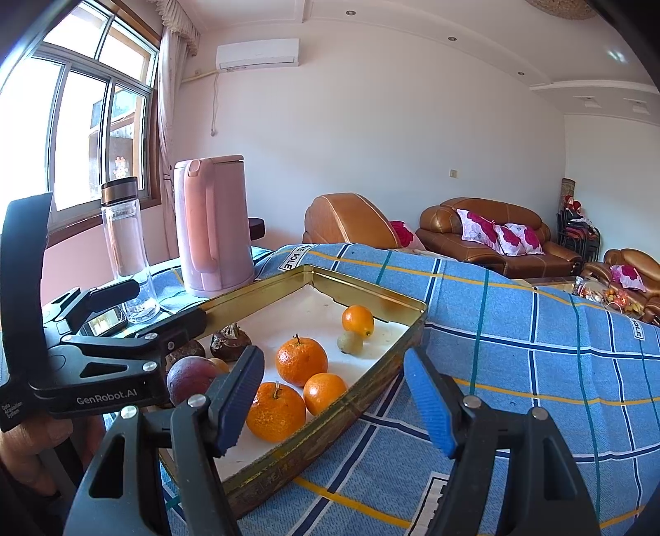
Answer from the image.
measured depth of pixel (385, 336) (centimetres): 29
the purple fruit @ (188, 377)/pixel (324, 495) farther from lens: purple fruit @ (188, 377)
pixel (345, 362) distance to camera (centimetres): 25
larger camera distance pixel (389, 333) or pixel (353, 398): pixel (389, 333)
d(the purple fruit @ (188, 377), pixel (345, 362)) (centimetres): 15
